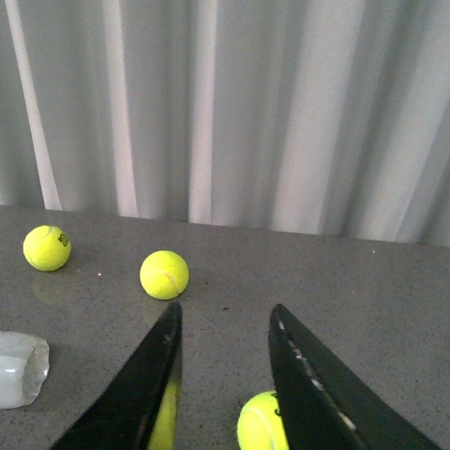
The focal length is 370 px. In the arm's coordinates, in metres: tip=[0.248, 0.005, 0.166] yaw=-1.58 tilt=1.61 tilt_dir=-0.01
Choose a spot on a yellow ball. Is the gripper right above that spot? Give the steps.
Yellow ball: at (260, 425)
Spot straight below the gripper: below the picture
Offset right in the picture ~ 0.048 m
Offset up in the picture ~ 0.123 m
Picture right, in the arm's axes = (cos(yaw), sin(yaw)) = (cos(-1.58), sin(-1.58)) = (-0.009, -1.000)
Picture up, in the arm's axes = (-sin(yaw), cos(yaw)) = (1.000, -0.009)
Move = offset right * picture right + offset up * picture up = 0.048 * (-0.009, -1.000) + 0.123 * (1.000, -0.009) = (0.123, -0.049) m
Goal = tip + move = (0.248, 0.005) + (0.123, -0.049) = (0.371, -0.044) m
Distance to move = sqrt(0.123**2 + (-0.049)**2) = 0.132 m
Lined up (within 0.02 m)? 0.132 >= 0.02, so no
